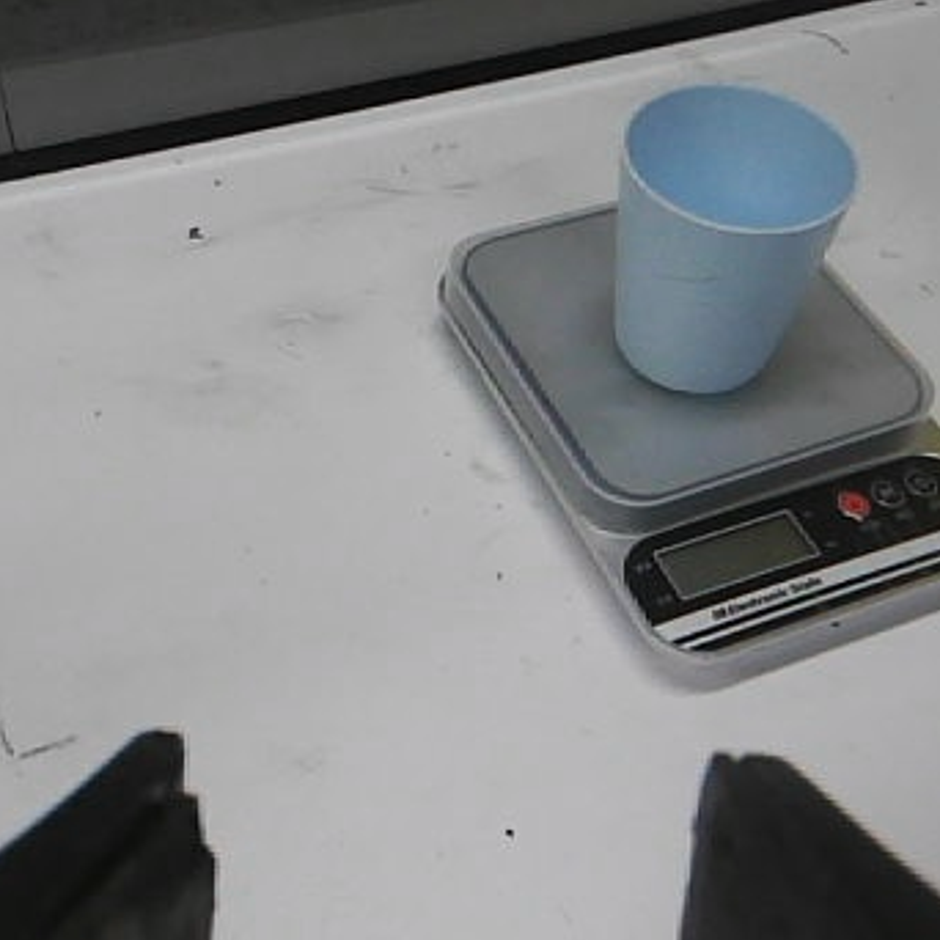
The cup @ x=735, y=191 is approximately 2.6 inches in width.
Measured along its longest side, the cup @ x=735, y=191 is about 4.0 inches.
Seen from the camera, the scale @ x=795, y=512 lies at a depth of 18.3 inches.
